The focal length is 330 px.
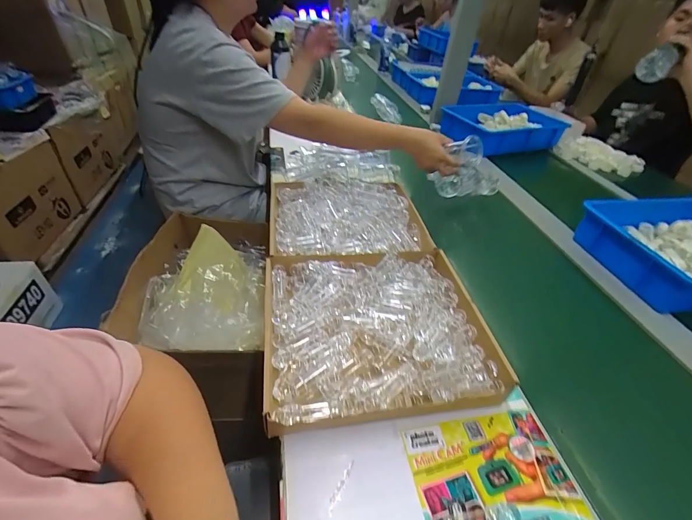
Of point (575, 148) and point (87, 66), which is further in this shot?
point (87, 66)

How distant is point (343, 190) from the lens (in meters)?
0.741

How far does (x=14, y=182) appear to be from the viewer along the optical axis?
1.433m

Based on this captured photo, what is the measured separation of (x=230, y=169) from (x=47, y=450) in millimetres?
791

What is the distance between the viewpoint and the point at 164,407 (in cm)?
32.3

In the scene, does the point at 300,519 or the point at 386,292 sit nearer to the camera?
the point at 300,519

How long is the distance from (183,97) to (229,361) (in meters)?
0.626

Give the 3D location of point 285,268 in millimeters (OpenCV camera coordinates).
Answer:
(-103, 14, 573)

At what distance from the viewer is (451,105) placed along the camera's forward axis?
4.574ft

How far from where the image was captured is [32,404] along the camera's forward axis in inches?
7.99

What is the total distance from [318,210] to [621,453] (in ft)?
2.599

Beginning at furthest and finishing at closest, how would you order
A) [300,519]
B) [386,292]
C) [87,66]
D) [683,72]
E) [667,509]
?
1. [87,66]
2. [683,72]
3. [667,509]
4. [386,292]
5. [300,519]

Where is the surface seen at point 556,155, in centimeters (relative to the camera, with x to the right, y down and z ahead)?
(80.7, -40.1, 128.2)

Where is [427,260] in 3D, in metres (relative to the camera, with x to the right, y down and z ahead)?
(0.147, 0.001, 0.604)

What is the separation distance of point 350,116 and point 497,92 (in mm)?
1344

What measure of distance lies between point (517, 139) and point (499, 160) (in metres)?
0.113

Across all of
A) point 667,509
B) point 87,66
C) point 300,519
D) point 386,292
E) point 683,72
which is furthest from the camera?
point 87,66

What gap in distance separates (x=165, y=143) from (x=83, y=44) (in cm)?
194.6

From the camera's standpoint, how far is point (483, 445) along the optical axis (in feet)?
1.352

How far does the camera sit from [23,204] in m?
1.413

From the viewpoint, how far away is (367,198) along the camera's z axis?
2.346ft

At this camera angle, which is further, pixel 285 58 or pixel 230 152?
pixel 285 58

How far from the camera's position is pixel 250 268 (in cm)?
89.0
